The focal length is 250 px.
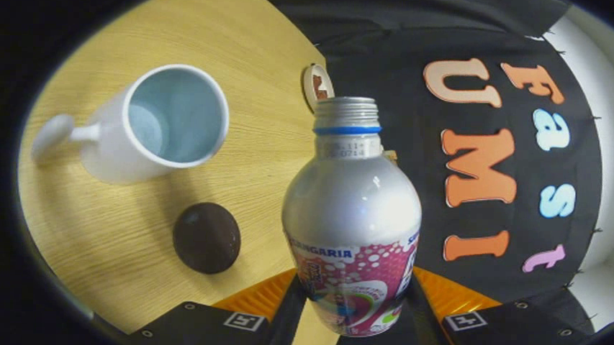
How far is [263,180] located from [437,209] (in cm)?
63.2

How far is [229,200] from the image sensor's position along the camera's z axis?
33.3cm

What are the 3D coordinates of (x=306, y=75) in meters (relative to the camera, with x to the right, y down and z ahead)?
(-0.021, -0.374, 0.650)

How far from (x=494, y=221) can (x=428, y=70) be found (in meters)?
0.826

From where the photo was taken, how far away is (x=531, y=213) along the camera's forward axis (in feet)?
1.999

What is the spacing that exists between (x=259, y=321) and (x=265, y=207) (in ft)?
1.159

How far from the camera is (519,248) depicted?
61.5 centimetres

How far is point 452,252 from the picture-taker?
72.5 centimetres

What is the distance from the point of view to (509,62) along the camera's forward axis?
0.656 meters

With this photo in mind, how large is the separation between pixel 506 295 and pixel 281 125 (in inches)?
47.44

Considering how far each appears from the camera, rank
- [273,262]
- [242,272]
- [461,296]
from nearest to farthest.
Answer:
[461,296] < [242,272] < [273,262]

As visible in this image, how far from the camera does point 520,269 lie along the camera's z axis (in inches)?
23.47

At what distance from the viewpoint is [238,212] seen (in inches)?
13.53

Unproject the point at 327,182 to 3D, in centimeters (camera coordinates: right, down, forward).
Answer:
(0.7, 0.5, 9.0)

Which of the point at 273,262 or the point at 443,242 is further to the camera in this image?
the point at 443,242

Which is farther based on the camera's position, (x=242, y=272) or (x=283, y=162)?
(x=283, y=162)

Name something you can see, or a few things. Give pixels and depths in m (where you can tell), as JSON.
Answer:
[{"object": "cup", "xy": [160, 123]}, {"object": "dark round coaster", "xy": [206, 237], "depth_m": 0.261}, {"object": "bench", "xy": [121, 258]}, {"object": "bottle", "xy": [351, 215], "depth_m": 0.083}]

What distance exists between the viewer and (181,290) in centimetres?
19.5
